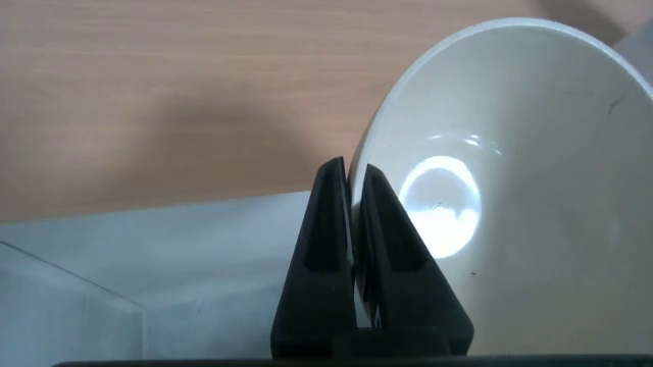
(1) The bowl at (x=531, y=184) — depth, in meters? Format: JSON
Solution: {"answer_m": 0.172}
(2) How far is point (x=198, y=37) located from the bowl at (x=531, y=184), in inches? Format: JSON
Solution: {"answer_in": 11.5}
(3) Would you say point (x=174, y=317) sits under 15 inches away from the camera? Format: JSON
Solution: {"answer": false}
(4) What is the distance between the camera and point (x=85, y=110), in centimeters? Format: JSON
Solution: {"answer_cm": 24.1}
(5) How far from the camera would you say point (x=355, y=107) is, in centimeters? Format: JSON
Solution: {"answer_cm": 31.5}
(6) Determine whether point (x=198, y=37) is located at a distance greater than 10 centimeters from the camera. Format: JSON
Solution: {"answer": true}
